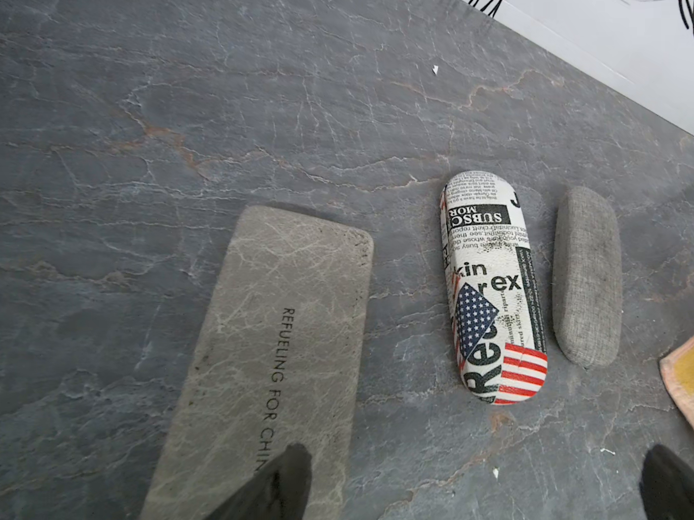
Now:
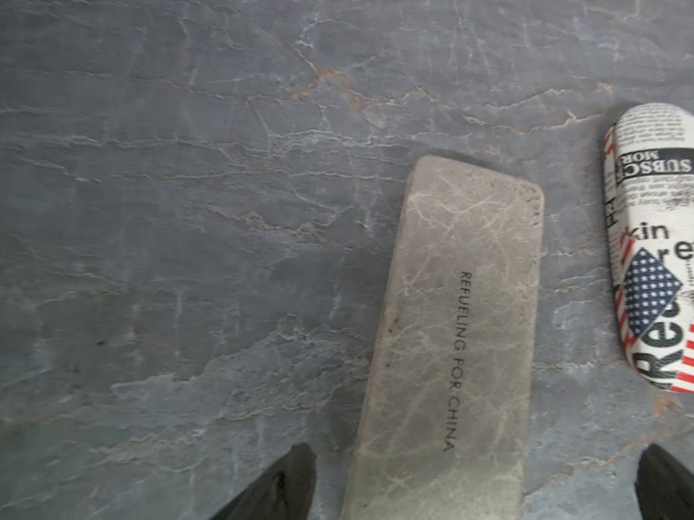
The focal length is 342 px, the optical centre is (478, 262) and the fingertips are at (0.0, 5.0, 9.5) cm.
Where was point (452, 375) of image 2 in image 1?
[266, 406]
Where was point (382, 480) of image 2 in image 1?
out of view
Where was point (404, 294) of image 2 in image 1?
[216, 332]
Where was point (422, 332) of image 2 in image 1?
[235, 367]
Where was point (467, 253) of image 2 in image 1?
[291, 291]
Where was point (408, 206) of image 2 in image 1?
[229, 250]
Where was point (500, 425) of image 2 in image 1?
[318, 450]
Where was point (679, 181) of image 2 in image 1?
[493, 230]
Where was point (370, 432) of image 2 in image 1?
[163, 476]
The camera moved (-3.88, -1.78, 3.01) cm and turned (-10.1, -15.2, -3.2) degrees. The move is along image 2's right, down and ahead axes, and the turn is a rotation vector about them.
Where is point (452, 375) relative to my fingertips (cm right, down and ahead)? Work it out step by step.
Same point in image 1: (266, 406)
Lens distortion: small
Corrected for the turn = (266, 406) rotated by (10.1, 15.2, 3.2) degrees = (378, 320)
Shift in x = 378 - 452 = -74 px
Pixels from centre = 378 - 478 = -100 px
Depth = (focal length * move right - pixels from centre * move ahead) / shift = (342 * (-3.88) - (-100) * 3.01) / (-74) = (-1326.96 - (-301)) / (-74) = -1025.96 / (-74) = 13.9 cm
Right of the camera ~ -1.1 cm
Down from the camera ~ 4.3 cm
Offset = (right, down, depth) - fingertips = (-1.1, 4.3, 13.9) - (0.0, 5.0, 9.5) = (-1.1, -0.7, 4.4) cm
Between the fingers? no
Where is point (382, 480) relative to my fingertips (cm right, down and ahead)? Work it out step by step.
Same point in image 1: out of view, so can't triangulate
Depth ~ 12.5 cm
Right of the camera ~ -3.5 cm
Down from the camera ~ 7.5 cm
Offset = (right, down, depth) - fingertips = (-3.5, 7.5, 12.5) - (0.0, 5.0, 9.5) = (-3.5, 2.5, 3.0) cm
Between the fingers? no
